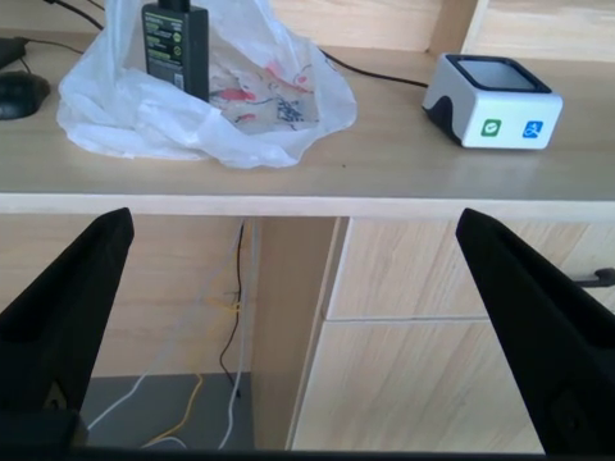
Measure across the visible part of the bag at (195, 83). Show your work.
Physical size ≈ 30.0 cm
Edges: (60, 83), (346, 83)
Size in the image = 346 − 60 = 286 px
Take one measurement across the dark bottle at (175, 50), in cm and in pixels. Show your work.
Physical size ≈ 6.7 cm
Edges: (145, 50), (208, 50)
Size in the image = 208 − 145 = 63 px
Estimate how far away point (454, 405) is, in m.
0.569
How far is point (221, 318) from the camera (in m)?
1.095
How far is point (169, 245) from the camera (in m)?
0.939
